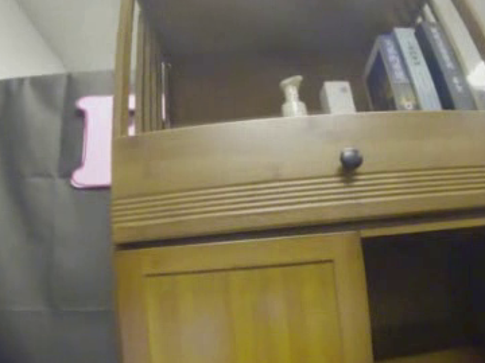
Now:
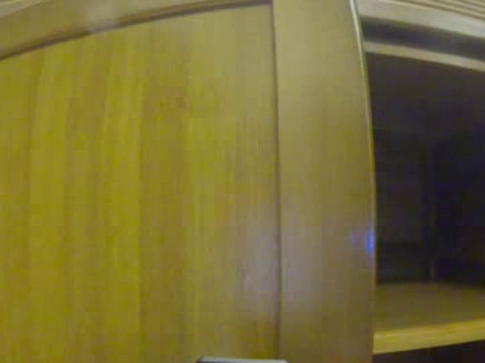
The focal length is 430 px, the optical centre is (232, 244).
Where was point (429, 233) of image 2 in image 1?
[458, 313]
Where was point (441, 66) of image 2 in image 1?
[433, 229]
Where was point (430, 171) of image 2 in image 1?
[455, 266]
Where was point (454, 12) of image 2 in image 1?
[440, 191]
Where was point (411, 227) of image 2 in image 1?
[444, 311]
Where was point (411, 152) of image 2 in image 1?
[439, 253]
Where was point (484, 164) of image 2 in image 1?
out of view
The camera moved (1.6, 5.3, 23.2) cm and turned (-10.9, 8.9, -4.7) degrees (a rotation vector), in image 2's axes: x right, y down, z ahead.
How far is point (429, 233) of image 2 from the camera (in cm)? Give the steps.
Match in image 1: (458, 313)
Lens distortion: too large to triangulate
Estimated depth ≈ 59.8 cm
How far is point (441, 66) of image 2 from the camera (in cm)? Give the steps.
Match in image 1: (433, 229)
Lens distortion: too large to triangulate
Estimated depth ≈ 26.7 cm
